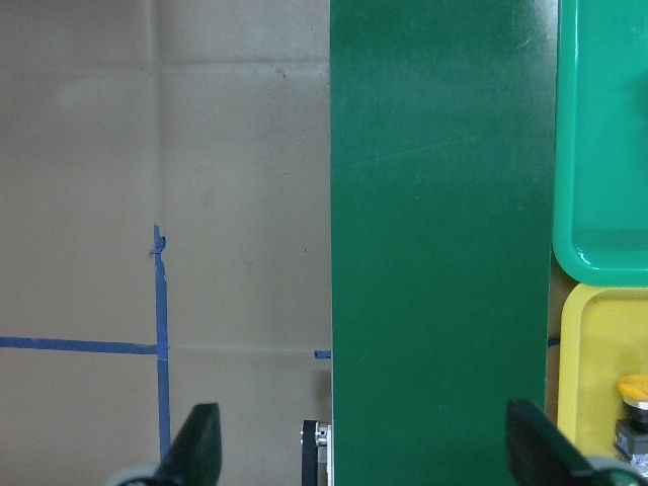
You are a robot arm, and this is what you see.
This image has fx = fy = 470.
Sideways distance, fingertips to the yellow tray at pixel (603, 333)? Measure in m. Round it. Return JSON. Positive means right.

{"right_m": 0.21}

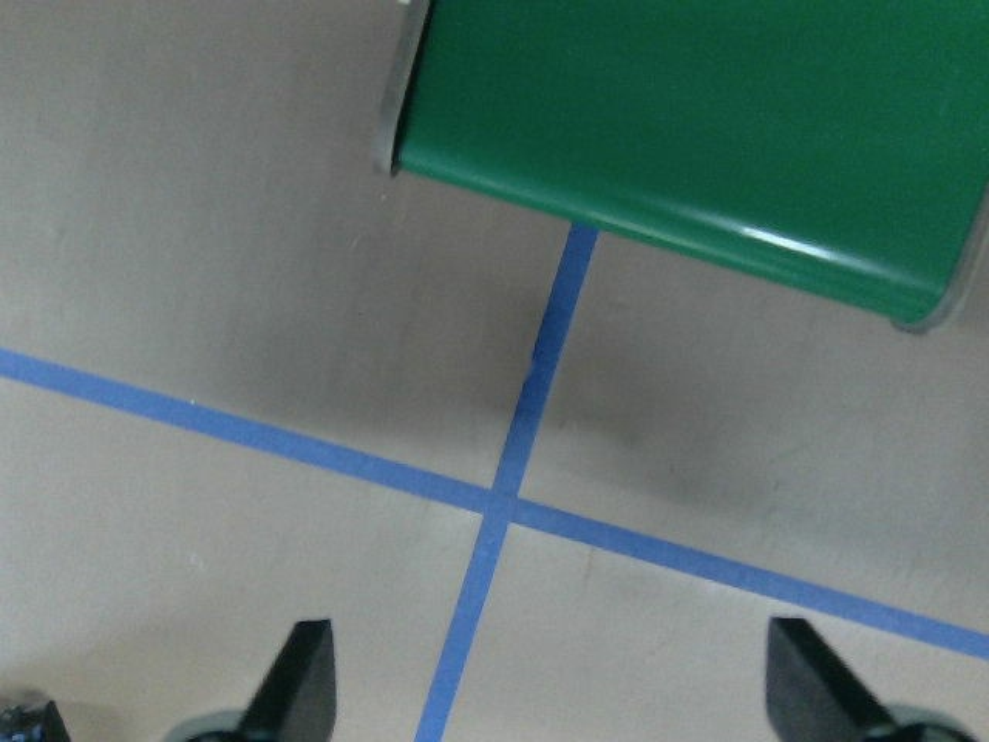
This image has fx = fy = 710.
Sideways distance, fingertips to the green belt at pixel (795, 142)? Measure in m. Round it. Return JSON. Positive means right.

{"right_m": 0.06}

